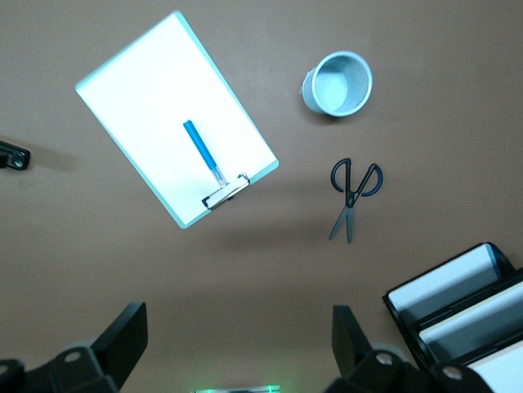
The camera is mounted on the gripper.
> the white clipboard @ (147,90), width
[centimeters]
22.4 centimeters
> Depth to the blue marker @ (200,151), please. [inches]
21.9 inches
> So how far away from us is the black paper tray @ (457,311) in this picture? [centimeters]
53.4 centimeters
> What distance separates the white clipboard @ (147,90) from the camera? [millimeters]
544 millimeters
